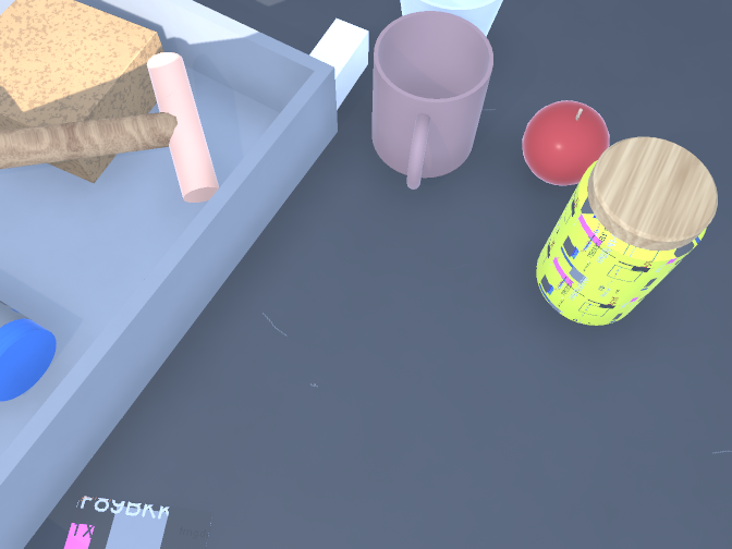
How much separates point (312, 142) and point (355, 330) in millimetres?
151

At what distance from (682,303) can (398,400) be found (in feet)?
0.74

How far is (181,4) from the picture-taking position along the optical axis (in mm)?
500

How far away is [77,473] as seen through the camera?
1.387 ft

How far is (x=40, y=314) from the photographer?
46.9 cm

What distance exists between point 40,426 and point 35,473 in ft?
0.11

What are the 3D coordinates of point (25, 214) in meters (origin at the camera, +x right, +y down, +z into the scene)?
(-0.260, -0.046, 0.504)

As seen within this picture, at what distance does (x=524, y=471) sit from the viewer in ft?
1.40

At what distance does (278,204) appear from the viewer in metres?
0.51

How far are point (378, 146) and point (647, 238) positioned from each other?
23.6 centimetres

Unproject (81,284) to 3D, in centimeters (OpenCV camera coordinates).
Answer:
(-20.7, 0.8, 47.9)

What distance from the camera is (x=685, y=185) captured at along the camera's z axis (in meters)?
0.37

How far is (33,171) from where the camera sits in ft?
1.71

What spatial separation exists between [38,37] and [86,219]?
14.6 centimetres

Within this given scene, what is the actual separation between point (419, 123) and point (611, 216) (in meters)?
0.15

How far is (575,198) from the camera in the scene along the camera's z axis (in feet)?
1.29

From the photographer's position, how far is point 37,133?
1.440 feet

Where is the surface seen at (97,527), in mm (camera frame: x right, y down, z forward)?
(-168, 158, 411)
